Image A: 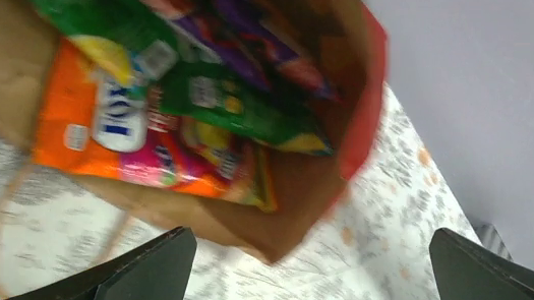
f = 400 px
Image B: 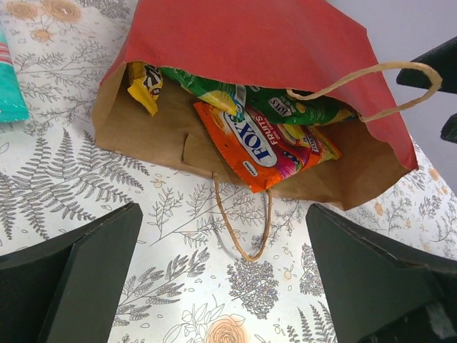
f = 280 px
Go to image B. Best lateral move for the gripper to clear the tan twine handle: left.
